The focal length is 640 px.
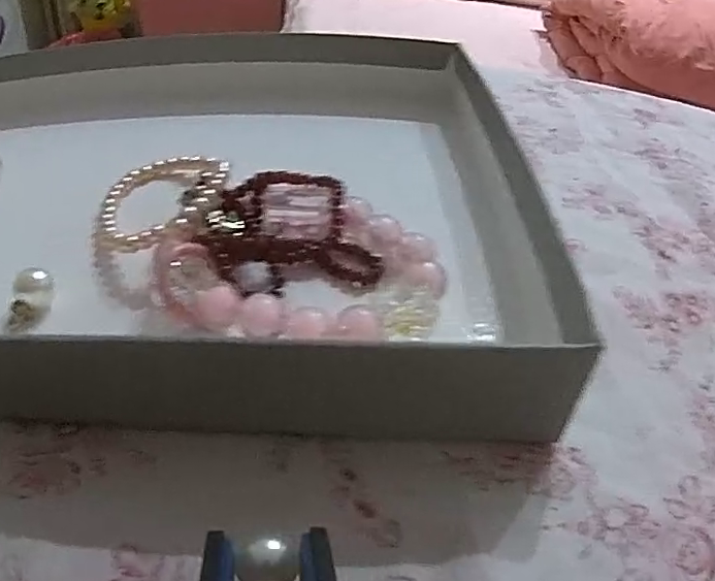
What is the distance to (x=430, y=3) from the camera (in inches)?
60.85

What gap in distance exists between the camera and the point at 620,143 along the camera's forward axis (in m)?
0.31

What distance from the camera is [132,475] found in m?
0.14

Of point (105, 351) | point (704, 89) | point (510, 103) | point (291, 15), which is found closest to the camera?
point (105, 351)

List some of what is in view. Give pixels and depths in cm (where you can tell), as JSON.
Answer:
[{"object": "dark red strand", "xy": [291, 230]}, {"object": "tray", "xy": [105, 385], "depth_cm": 13.6}, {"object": "pearl earring", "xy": [267, 557], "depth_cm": 11.4}]

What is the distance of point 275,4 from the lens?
178.4cm

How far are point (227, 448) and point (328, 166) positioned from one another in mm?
139

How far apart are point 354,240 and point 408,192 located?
0.161ft

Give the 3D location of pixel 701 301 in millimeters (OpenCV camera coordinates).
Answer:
(128, -1, 212)

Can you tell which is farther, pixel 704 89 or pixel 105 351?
pixel 704 89

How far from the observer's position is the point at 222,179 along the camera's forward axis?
0.21 metres

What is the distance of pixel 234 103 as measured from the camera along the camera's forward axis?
0.29 meters

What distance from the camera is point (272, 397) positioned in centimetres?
14.1

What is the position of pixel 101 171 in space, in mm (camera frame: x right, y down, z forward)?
(-105, -53, 248)

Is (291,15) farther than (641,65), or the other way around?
(291,15)

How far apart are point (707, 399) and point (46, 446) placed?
7.56 inches

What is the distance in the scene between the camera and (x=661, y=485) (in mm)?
150

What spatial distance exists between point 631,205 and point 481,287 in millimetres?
105
